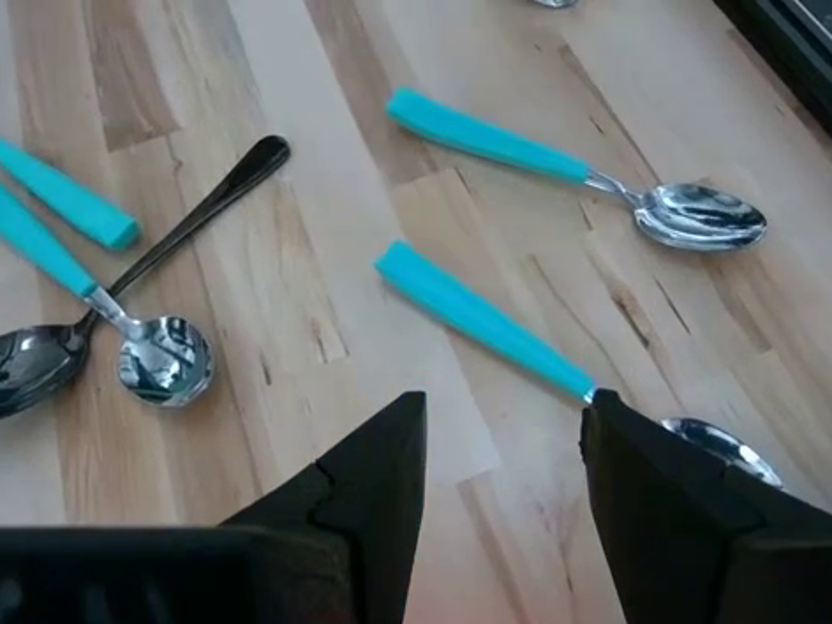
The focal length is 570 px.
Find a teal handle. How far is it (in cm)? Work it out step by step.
Location: (439, 124)
Edges: (390, 102), (582, 181)
Size in the image = sqrt((582 - 390)**2 + (181 - 102)**2) = 208 px
True size ~ 10.9 cm
Depth = focal length * true size / size in the image = 570 * 10.9 / 208 = 29.9 cm
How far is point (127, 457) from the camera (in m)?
0.240
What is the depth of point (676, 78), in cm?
31.5
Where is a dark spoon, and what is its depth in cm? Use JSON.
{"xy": [13, 371], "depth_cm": 23.5}
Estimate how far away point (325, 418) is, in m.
0.245
